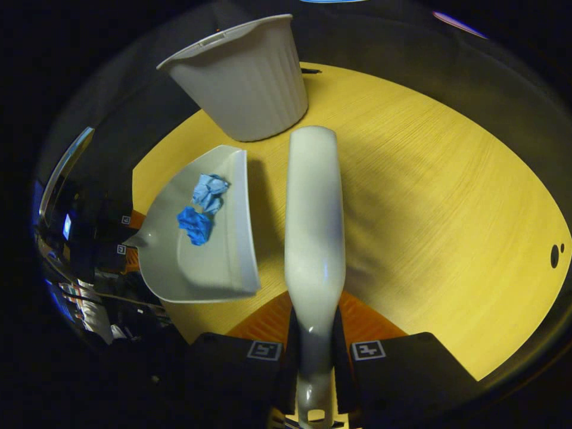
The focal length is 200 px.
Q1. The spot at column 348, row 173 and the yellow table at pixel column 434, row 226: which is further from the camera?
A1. the spot at column 348, row 173

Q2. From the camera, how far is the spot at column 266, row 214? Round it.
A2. approximately 22 cm

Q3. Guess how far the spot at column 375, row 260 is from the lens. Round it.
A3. approximately 17 cm

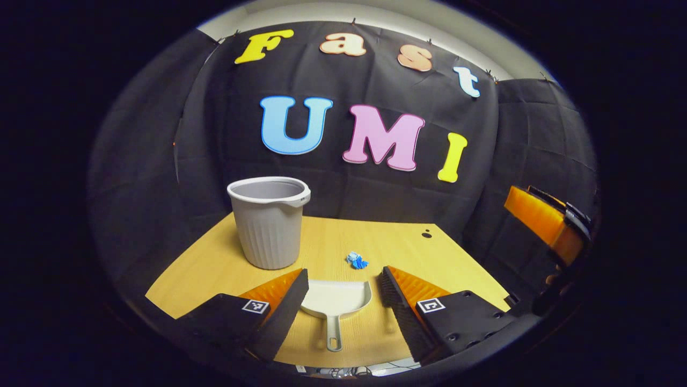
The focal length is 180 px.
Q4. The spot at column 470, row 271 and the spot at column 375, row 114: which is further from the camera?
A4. the spot at column 375, row 114

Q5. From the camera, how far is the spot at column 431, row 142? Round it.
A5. approximately 68 cm

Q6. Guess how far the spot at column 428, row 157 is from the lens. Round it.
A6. approximately 70 cm

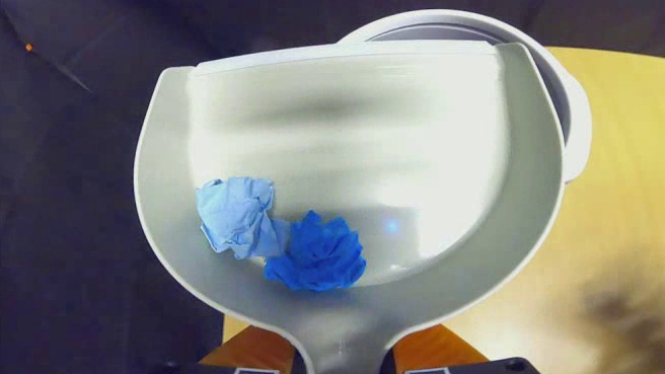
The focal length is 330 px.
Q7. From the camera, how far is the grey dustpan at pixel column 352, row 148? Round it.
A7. approximately 15 cm

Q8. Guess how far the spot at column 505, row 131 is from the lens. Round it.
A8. approximately 15 cm

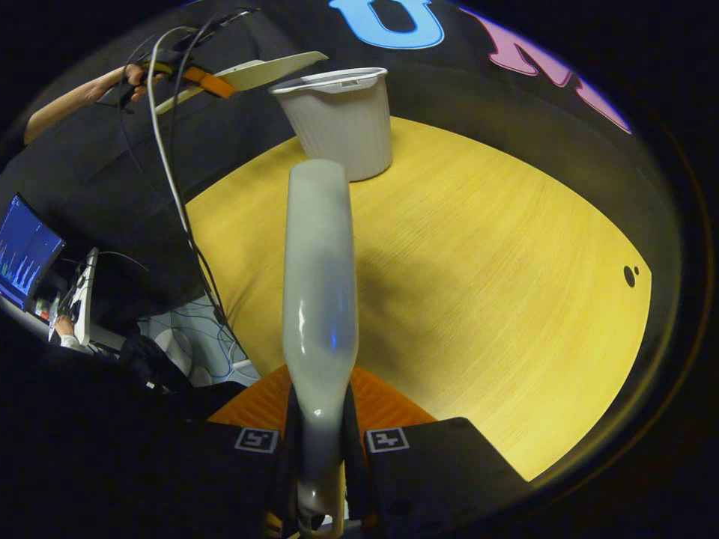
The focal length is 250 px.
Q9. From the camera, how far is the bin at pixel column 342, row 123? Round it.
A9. approximately 31 cm

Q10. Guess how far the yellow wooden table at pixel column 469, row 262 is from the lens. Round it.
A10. approximately 32 cm

